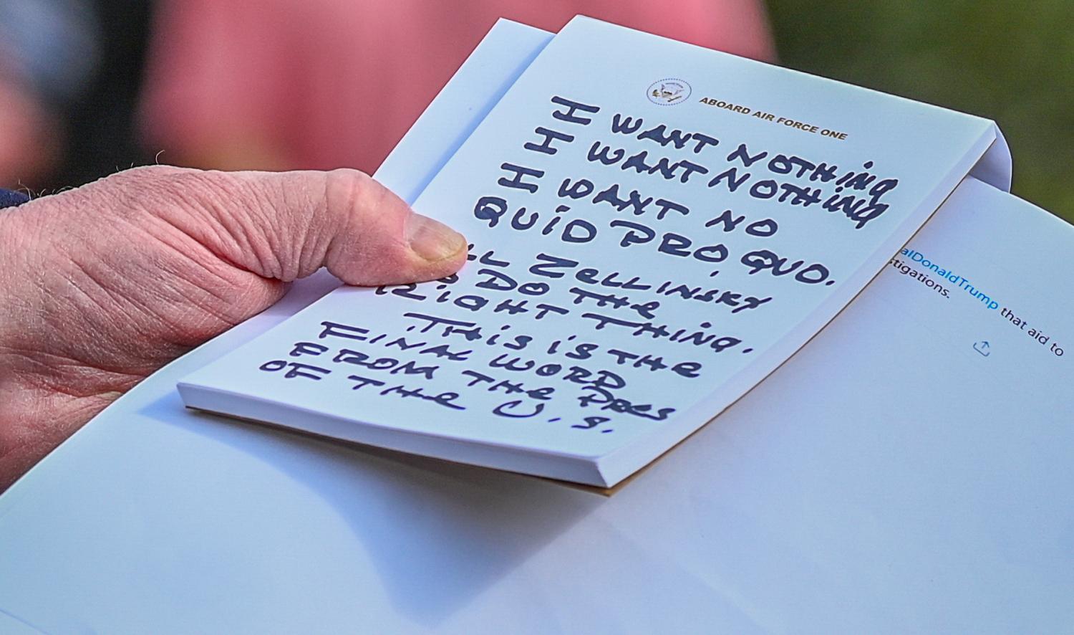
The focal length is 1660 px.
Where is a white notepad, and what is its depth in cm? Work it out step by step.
Pixel: (611, 257)
Opposite edges: (192, 405), (985, 122)
Apparent size = √((985 − 192)² + (405 − 122)²) = 842 px
True size ≈ 18.5 cm
Distance from the camera = focal length × true size ÷ apparent size = 1660 × 18.5 ÷ 842 = 36.5 cm
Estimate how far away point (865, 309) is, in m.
0.364
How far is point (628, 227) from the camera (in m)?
0.373
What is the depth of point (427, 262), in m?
0.370
